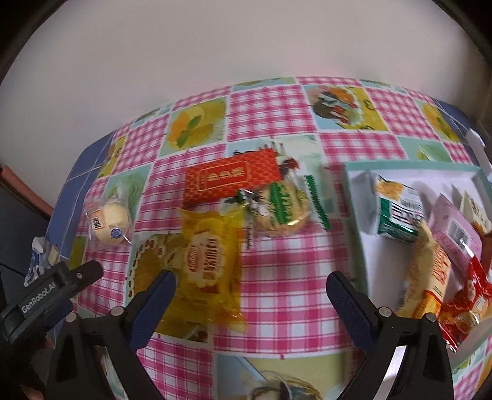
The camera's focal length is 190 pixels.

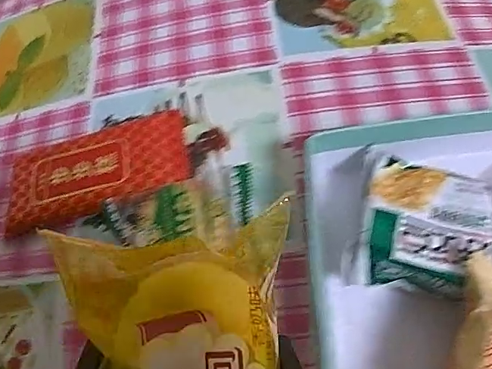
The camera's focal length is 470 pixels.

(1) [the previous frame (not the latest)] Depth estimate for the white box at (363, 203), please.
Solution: 149 millimeters
